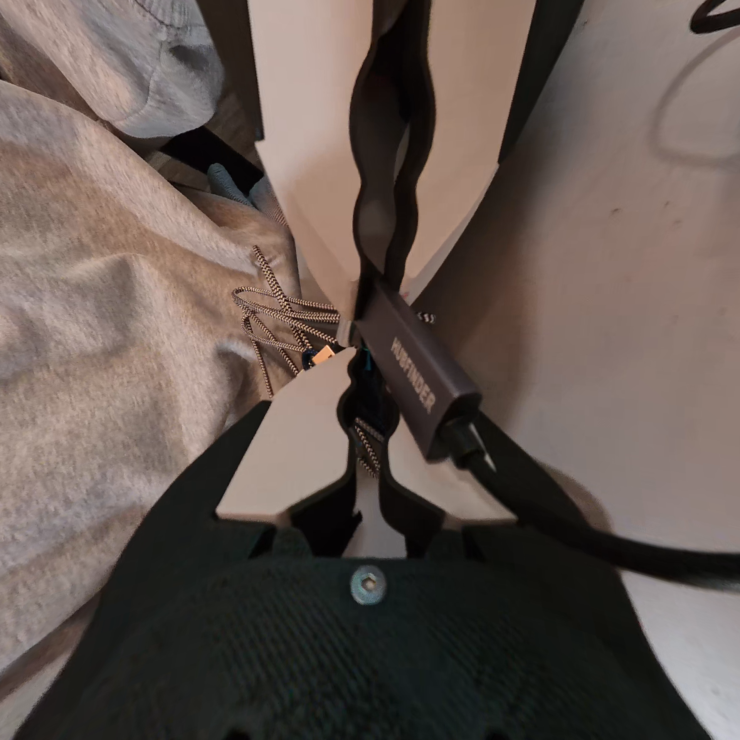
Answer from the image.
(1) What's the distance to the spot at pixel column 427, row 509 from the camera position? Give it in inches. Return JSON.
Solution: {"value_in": 2.6}
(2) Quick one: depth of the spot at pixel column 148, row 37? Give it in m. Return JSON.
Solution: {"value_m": 0.169}
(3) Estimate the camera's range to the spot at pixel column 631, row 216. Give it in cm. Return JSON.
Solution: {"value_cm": 10.3}
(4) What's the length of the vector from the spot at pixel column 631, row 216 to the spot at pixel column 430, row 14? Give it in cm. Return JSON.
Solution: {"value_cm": 8.6}
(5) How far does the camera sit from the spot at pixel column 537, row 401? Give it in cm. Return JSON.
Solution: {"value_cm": 12.8}
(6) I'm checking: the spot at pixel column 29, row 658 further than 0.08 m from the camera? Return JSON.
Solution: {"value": true}
